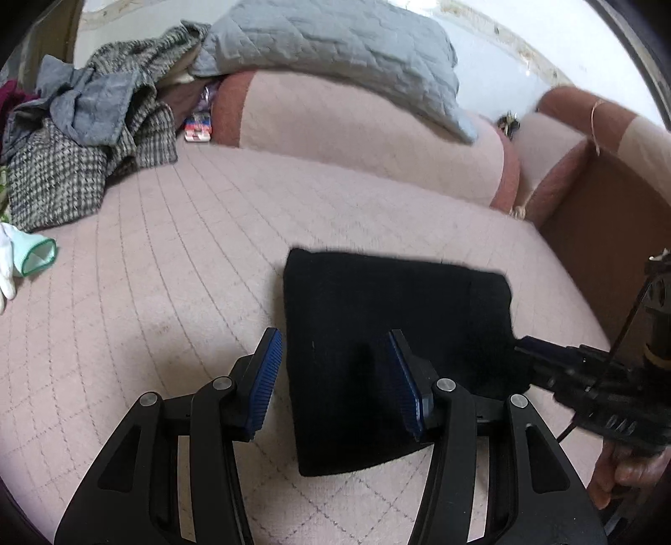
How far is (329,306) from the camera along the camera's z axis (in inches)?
6.51

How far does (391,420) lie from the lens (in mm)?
122

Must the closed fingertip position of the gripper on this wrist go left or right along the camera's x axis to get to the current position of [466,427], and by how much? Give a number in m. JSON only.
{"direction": "right", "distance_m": 0.037}

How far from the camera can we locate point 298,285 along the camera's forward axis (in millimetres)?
176

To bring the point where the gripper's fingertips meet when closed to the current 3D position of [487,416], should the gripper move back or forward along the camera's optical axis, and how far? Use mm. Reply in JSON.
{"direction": "back", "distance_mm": 68}

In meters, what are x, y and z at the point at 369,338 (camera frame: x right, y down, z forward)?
(0.023, 0.040, 0.156)

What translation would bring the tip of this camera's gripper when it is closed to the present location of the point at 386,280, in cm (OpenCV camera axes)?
(4.1, -3.0, 6.1)

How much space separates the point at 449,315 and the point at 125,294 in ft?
0.899

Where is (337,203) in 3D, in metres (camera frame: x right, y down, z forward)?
(0.008, -0.104, 0.368)

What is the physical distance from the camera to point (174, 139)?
1.293 ft

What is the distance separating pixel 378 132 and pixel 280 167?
225mm

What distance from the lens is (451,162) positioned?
0.507 m

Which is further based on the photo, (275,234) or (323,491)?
(275,234)

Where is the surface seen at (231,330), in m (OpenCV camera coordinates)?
(-0.078, 0.044, 0.186)

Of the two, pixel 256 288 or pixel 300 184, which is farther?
pixel 300 184

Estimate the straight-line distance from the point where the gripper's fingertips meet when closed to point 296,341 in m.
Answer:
0.028

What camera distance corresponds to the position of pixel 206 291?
8.09 inches

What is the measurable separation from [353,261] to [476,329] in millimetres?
112

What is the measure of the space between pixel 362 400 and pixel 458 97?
0.912 metres

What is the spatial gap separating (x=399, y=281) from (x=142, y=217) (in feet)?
0.989

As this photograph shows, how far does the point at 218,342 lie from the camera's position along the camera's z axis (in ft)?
0.578

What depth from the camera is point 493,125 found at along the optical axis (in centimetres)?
56.3

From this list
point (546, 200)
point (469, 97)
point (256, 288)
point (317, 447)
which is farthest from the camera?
point (469, 97)

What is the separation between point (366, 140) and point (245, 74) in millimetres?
317

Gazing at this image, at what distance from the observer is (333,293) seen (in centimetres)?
17.3

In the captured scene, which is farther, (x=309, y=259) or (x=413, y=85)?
(x=413, y=85)

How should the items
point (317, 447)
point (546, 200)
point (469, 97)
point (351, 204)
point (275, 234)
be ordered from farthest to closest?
point (469, 97)
point (546, 200)
point (351, 204)
point (275, 234)
point (317, 447)
